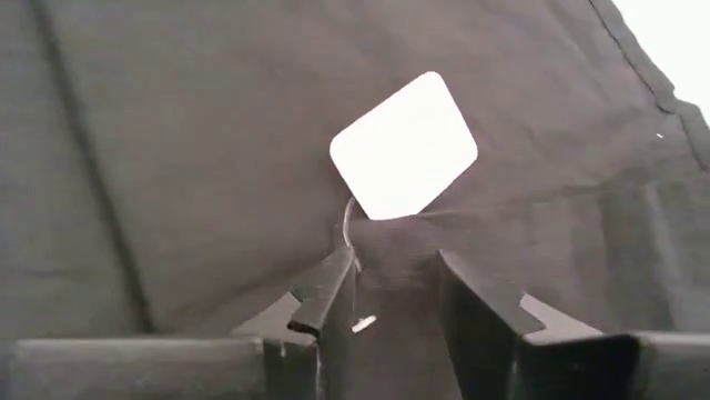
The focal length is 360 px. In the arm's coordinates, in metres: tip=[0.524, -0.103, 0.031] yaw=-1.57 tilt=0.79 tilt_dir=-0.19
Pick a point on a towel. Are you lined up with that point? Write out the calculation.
Towel: pixel (391, 240)
Going straight down, the gripper lands at: (379, 274)
Offset right in the image ≈ 0.004 m
Offset up in the image ≈ 0.012 m
Image right, in the arm's axes = (cos(yaw), sin(yaw)) = (cos(-1.57), sin(-1.57)) = (0.001, -1.000)
Image up, in the arm's axes = (-sin(yaw), cos(yaw)) = (1.000, 0.001)
Move = offset right × image right + offset up × image up = 0.004 × (0.001, -1.000) + 0.012 × (1.000, 0.001) = (0.012, -0.004) m
Goal = tip + move = (0.524, -0.103) + (0.012, -0.004) = (0.536, -0.107) m
Length of the move = √(0.012² + (-0.004)²) = 0.013 m
Lined up (within 0.02 m)? 0.013 < 0.02, so yes
